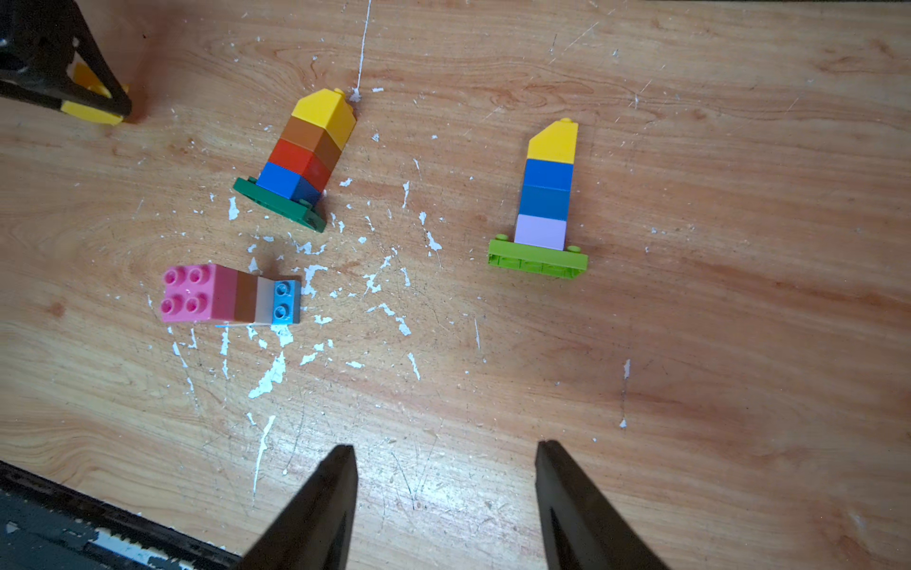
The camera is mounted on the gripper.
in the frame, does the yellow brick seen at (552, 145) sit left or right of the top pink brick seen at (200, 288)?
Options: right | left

right

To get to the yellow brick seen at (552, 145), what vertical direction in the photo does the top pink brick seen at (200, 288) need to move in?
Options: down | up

up

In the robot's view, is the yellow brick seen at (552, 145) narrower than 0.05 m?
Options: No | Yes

Yes

